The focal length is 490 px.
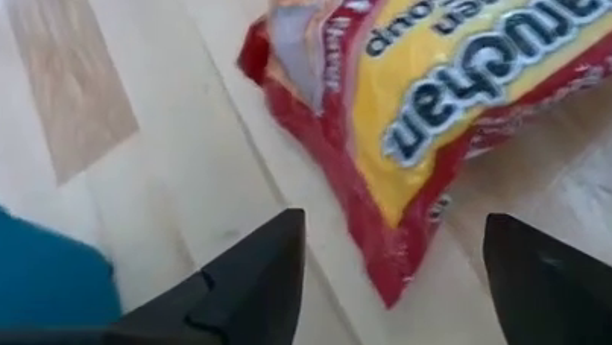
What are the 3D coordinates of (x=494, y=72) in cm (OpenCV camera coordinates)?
(4.4, -2.3, 11.0)

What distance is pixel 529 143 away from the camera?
0.520 feet

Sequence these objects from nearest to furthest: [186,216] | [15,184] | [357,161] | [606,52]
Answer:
[606,52], [357,161], [186,216], [15,184]

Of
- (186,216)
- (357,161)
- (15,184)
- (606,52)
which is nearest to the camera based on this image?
(606,52)

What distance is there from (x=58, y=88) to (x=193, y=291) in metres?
0.215

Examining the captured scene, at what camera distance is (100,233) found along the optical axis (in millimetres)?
216

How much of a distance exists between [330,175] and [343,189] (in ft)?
0.035

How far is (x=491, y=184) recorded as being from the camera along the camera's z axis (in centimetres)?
16.0

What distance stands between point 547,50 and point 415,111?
34 millimetres

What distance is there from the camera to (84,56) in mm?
249

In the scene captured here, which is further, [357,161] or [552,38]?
[357,161]

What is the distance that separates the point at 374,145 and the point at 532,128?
67mm

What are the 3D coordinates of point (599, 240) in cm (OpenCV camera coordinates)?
(8.9, 2.1, 14.3)

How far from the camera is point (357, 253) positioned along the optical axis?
0.564 feet

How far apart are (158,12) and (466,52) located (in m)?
0.172

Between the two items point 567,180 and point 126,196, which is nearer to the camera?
point 567,180

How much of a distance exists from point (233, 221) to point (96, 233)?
0.065 meters

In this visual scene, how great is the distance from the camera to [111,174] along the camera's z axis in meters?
0.222

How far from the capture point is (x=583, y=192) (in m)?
0.148

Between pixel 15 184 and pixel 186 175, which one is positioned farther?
pixel 15 184

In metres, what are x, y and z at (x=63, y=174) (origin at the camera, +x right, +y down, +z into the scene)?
(-0.109, 0.000, 0.233)

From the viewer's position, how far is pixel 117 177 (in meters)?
0.221

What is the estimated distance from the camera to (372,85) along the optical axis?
0.415ft
